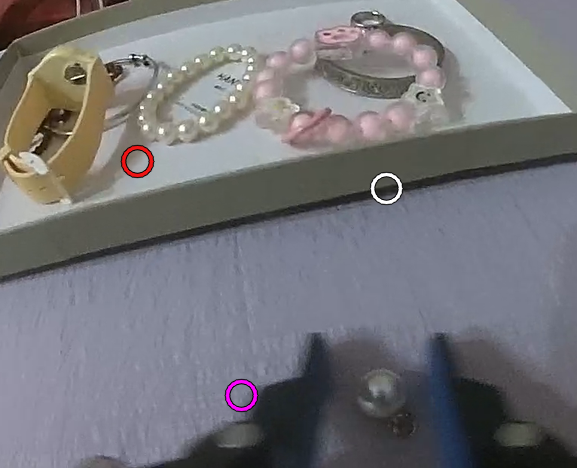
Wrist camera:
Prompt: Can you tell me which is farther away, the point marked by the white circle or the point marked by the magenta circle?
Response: The point marked by the white circle is farther.

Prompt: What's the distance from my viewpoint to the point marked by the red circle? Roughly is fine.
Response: Maybe 8 inches.

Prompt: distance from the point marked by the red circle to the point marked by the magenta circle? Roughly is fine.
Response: It's about 5 inches.

